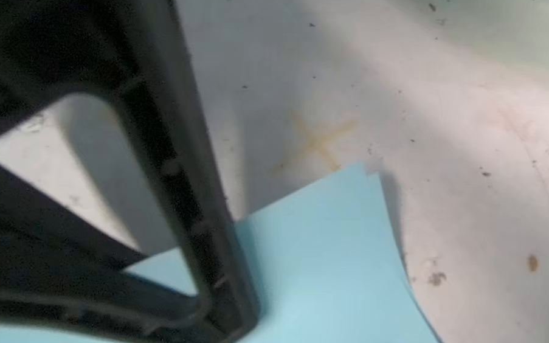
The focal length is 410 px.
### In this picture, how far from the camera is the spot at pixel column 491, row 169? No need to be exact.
12 centimetres

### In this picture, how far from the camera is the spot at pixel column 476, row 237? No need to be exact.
11 centimetres

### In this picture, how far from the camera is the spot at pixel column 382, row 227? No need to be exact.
12 centimetres

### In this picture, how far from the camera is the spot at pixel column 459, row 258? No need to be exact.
11 centimetres

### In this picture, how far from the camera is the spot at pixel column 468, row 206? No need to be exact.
12 centimetres

